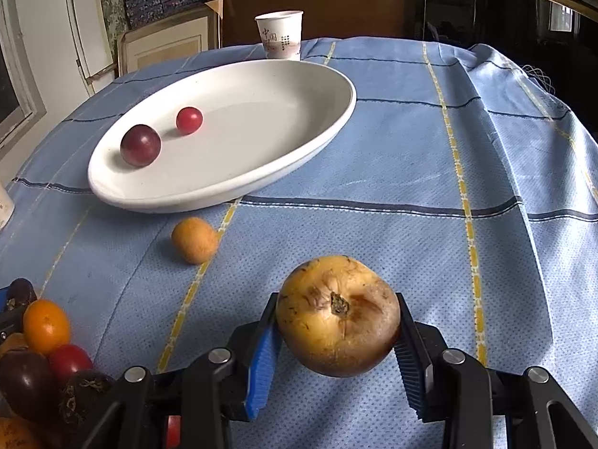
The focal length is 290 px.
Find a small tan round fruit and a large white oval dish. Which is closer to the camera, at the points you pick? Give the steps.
Small tan round fruit: pixel (337, 315), depth: about 9.2 cm
Large white oval dish: pixel (271, 115), depth: about 27.3 cm
Comparison: 9.2 < 27.3
Answer: small tan round fruit
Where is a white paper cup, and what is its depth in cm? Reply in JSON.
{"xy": [282, 26], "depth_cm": 34.8}
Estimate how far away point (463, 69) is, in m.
0.350
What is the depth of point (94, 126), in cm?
33.1
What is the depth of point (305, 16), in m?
0.989
